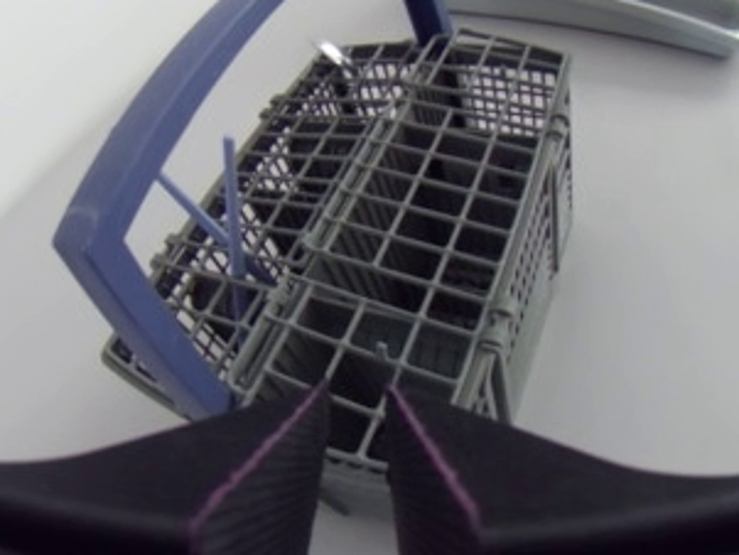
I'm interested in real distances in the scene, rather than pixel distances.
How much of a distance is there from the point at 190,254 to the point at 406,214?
9.8cm

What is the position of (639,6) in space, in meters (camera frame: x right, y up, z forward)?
(0.228, 0.225, 0.388)

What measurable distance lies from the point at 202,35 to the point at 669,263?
28.1 centimetres

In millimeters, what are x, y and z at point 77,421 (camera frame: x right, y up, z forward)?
(-207, -104, 349)

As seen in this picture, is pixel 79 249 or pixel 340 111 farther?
pixel 340 111

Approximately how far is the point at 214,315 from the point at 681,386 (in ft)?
0.755

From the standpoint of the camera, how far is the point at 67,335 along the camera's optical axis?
0.402 metres

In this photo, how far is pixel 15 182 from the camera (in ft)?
1.837

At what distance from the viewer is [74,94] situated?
578mm

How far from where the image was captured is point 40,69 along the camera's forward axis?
52.9 cm

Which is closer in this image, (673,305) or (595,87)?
(673,305)

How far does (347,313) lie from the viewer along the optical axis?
19.3 centimetres

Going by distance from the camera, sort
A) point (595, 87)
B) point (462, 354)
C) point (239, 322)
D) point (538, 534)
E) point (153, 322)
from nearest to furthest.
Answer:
1. point (538, 534)
2. point (153, 322)
3. point (462, 354)
4. point (239, 322)
5. point (595, 87)

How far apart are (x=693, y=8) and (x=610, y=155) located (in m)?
0.226

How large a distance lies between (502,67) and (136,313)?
0.678 ft

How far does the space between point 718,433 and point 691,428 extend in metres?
0.015

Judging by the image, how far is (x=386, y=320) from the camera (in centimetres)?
18.4

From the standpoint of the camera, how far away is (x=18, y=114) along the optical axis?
0.530 m

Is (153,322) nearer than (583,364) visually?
Yes

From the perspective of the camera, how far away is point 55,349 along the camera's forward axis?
1.305 feet

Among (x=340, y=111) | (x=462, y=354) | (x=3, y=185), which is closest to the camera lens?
(x=462, y=354)

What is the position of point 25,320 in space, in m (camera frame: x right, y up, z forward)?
(-0.307, -0.042, 0.430)

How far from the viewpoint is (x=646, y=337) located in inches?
10.89
